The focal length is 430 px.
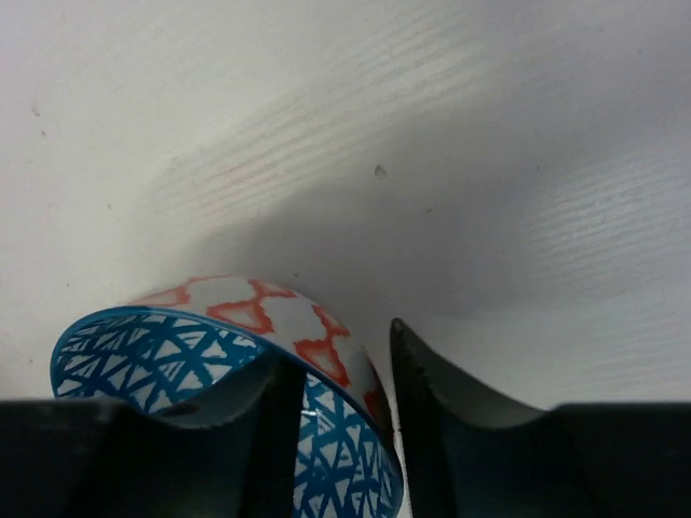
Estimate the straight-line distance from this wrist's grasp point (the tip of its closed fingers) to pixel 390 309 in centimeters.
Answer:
2.0

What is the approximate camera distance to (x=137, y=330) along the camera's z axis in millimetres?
150

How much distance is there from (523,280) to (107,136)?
0.164 m

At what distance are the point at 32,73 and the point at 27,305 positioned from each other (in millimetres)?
131

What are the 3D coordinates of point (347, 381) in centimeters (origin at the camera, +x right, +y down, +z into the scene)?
(-0.2, 3.0, 11.2)

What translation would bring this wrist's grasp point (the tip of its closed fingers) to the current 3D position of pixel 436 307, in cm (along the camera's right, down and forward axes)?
(3.2, -0.3, 0.7)

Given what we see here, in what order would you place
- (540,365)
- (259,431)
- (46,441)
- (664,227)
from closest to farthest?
(46,441) < (259,431) < (664,227) < (540,365)

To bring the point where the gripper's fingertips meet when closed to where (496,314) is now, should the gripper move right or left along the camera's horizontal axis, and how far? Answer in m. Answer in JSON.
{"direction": "right", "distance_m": 0.052}

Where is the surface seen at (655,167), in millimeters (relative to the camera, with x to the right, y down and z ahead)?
(84, -27, 116)

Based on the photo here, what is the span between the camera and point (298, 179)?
0.149 meters

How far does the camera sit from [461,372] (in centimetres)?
9.5

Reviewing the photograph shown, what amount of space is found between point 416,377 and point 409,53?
9.0 centimetres

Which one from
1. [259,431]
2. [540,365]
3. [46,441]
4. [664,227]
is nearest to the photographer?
[46,441]

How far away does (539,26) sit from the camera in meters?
0.110

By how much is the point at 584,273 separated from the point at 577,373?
41mm

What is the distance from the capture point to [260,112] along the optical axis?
0.466 ft

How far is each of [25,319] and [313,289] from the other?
18.4 centimetres

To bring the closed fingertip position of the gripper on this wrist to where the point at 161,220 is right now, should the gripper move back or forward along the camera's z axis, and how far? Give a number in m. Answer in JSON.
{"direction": "forward", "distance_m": 0.026}

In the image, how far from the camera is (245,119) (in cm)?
14.4

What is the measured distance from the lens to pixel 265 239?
16.5 centimetres

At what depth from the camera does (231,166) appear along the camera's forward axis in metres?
0.155

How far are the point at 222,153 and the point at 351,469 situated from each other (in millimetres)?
124

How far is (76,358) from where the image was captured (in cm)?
13.8

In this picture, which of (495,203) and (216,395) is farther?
(495,203)

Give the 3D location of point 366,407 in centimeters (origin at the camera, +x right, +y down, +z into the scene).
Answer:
(0.3, 3.7, 11.1)

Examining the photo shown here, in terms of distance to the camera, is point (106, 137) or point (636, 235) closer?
point (636, 235)

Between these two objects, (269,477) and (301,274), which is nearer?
(269,477)
